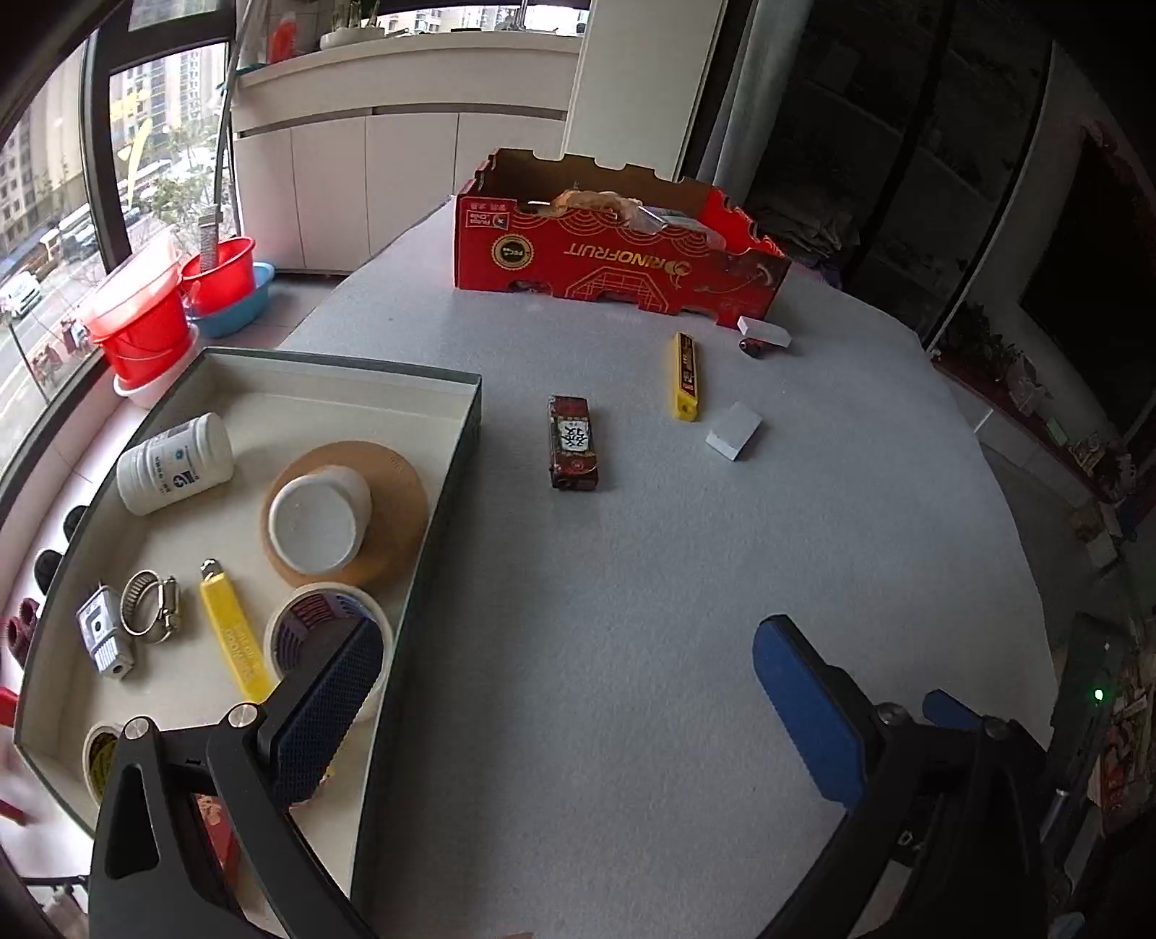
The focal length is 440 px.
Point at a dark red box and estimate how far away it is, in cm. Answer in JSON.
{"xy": [573, 443], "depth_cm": 24.2}
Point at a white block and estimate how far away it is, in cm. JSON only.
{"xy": [764, 333], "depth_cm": 35.5}
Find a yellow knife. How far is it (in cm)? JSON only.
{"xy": [235, 636], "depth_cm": 13.9}
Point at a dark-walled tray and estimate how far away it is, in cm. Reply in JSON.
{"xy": [441, 506], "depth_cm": 18.5}
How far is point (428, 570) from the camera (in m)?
0.182
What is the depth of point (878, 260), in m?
1.049
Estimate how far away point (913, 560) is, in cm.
25.0
